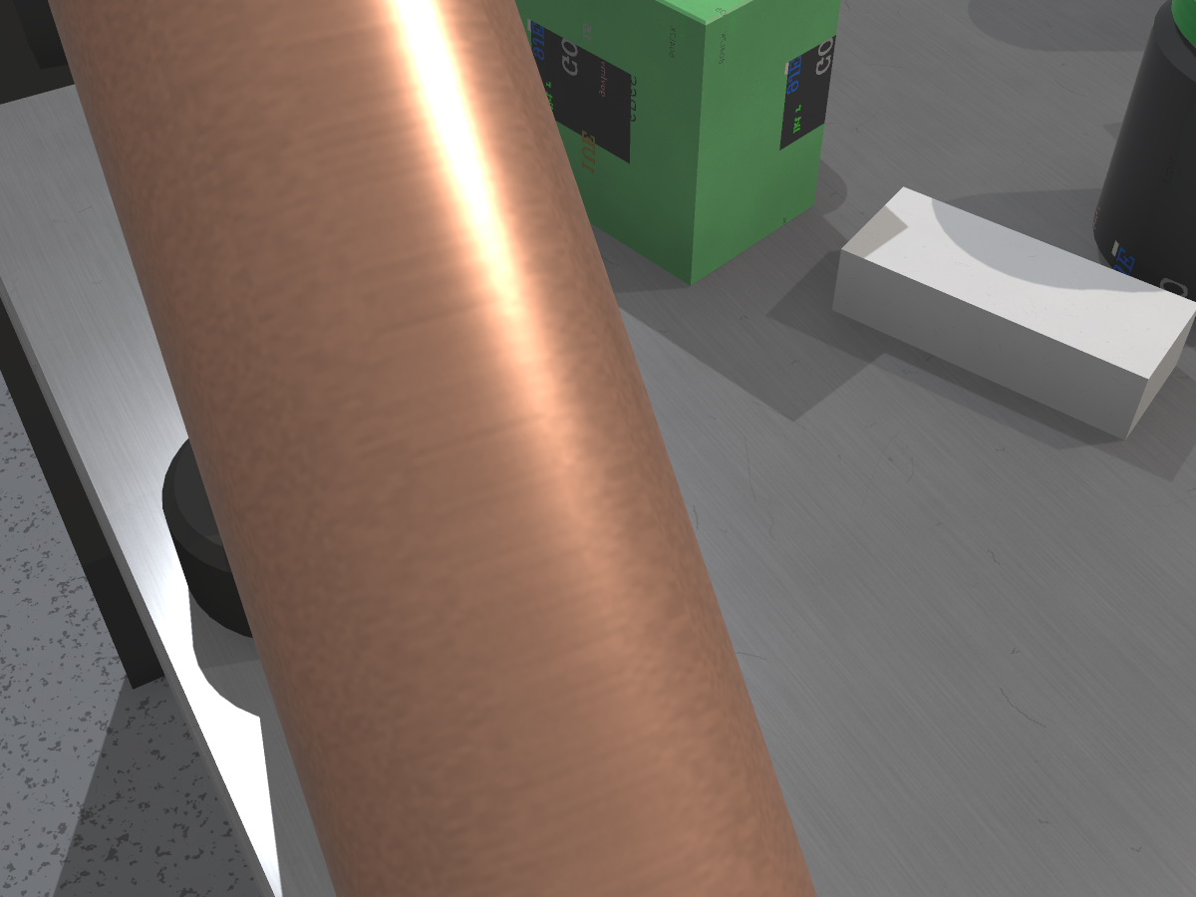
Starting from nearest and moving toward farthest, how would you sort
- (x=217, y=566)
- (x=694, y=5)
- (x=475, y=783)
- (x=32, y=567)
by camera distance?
(x=475, y=783)
(x=217, y=566)
(x=694, y=5)
(x=32, y=567)

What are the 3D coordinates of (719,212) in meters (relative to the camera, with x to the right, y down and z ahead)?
(0.040, -0.078, 0.468)

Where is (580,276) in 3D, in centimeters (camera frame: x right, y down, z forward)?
(-0.1, -1.5, 12.0)

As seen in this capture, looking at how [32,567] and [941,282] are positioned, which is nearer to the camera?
[941,282]

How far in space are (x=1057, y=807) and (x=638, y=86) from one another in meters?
0.246

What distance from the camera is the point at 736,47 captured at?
42.6 centimetres

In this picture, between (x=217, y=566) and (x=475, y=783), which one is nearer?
(x=475, y=783)

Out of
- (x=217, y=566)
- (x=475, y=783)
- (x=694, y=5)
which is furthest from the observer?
(x=694, y=5)

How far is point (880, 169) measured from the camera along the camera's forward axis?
0.527 metres

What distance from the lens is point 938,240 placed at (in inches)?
17.99

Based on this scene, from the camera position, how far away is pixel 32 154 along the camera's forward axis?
535mm

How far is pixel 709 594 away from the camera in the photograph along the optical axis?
12.4 centimetres

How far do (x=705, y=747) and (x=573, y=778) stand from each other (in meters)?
0.012

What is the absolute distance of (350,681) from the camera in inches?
4.39

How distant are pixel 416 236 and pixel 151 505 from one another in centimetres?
32.4

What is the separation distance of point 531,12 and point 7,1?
1.675ft

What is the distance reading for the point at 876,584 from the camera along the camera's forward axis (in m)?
0.392

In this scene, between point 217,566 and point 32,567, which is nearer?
point 217,566

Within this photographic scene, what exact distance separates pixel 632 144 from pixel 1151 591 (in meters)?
0.210

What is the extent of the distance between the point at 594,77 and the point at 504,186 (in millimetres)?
358

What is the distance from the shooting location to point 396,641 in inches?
4.31

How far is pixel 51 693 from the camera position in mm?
1278

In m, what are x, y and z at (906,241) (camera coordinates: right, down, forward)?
(0.099, -0.066, 0.457)
